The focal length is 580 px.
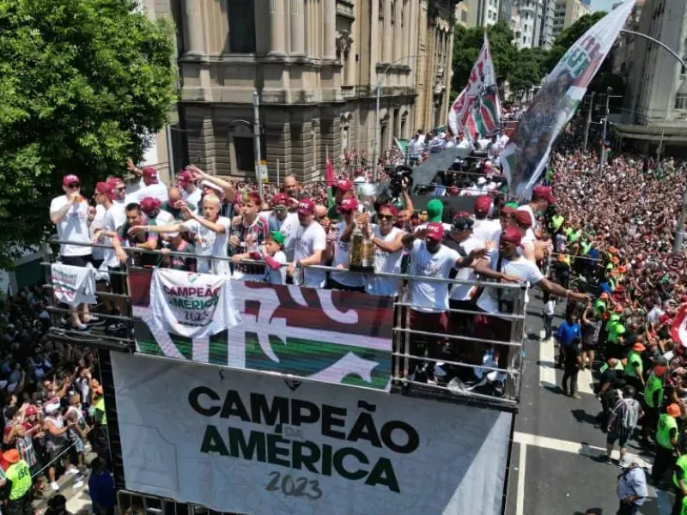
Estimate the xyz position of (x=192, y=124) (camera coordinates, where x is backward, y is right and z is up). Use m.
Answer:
(-33.40, -8.73, 7.74)

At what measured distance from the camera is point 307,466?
687cm

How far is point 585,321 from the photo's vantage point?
45.1 ft

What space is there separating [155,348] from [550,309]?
12524mm

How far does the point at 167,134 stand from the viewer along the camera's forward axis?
2802cm

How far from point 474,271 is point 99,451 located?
26.4 feet

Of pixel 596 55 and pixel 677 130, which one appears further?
pixel 677 130

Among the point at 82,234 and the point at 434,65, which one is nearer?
the point at 82,234

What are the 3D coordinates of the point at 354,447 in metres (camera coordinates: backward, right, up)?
(-6.62, 0.12, -2.18)

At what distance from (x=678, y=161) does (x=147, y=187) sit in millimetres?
51267

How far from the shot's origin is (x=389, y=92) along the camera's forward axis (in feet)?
161

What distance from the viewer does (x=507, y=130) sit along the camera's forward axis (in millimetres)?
44525

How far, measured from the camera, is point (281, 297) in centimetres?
603

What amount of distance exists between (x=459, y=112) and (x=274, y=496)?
62.0 feet

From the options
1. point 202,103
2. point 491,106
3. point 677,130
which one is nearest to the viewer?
point 491,106

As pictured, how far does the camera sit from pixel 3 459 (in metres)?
9.10

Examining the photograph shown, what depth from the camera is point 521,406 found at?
12979 mm

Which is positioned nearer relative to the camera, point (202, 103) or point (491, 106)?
point (491, 106)

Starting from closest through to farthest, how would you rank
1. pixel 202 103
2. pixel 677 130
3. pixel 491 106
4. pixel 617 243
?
pixel 617 243, pixel 491 106, pixel 202 103, pixel 677 130

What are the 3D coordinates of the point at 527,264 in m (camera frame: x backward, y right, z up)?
(-5.95, 1.90, -0.08)

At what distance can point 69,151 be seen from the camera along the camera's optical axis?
1206cm

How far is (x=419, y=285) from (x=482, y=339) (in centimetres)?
85

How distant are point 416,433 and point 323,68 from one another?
30.4 m
